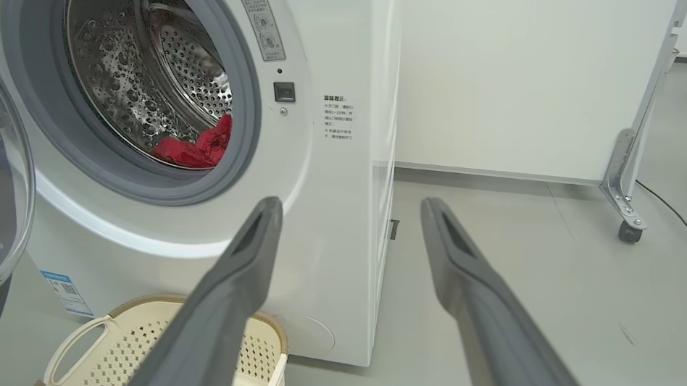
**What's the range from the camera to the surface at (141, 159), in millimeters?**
520 mm

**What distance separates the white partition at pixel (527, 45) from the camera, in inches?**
33.3 in

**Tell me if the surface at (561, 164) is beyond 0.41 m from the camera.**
yes

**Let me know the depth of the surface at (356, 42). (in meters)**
0.320 m

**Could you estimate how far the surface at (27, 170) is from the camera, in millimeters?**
349 mm

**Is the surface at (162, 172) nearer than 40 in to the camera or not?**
yes

